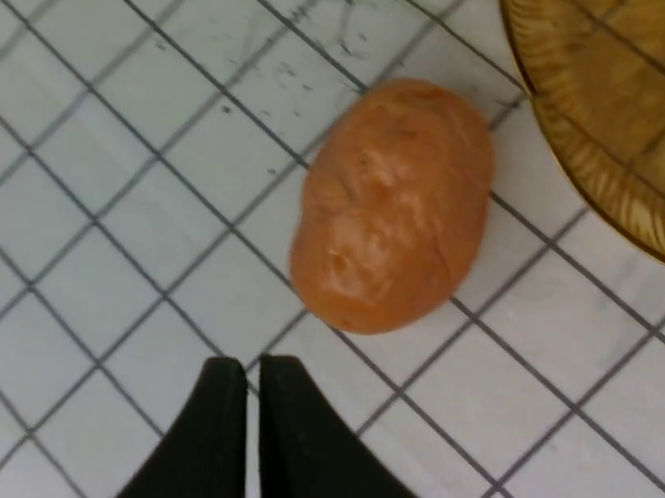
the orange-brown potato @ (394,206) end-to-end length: 3.6 inches
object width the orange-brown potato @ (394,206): 2.5 inches
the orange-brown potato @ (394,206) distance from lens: 9.3 inches
